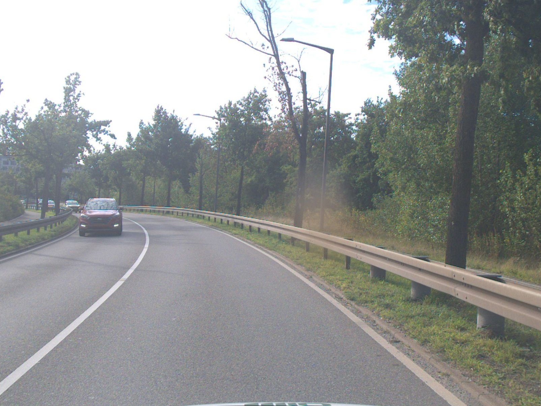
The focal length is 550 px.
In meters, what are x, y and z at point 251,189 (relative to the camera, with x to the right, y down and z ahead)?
(-2.09, -1.47, 61.20)

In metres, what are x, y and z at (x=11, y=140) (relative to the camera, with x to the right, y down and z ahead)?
(-13.16, -3.04, 27.46)

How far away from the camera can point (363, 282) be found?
9687 mm

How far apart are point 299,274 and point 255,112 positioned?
21.0 metres

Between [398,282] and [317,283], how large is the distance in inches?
59.3

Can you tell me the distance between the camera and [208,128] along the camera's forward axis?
3272 centimetres

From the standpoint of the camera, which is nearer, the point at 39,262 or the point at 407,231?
the point at 39,262

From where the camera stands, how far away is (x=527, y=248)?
1730 cm

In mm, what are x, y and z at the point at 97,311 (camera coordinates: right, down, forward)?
(-2488, 1486, 7831)

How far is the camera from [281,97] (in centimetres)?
2012

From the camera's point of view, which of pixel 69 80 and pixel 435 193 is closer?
pixel 435 193

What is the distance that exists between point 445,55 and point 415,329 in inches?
165

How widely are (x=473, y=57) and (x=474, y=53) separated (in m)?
0.06

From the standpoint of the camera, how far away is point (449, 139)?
58.4 feet

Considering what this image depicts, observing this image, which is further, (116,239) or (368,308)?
(116,239)

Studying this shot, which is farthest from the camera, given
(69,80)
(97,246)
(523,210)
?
(69,80)

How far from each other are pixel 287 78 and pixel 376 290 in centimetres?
1337

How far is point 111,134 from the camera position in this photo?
39692 millimetres

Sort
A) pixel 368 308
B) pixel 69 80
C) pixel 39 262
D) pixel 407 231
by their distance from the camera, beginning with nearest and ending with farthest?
pixel 368 308, pixel 39 262, pixel 407 231, pixel 69 80

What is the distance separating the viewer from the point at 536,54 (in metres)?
7.91

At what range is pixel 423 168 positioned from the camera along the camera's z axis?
67.2ft

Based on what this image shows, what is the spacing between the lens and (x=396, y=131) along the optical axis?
19903 mm

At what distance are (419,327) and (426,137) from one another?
1736cm
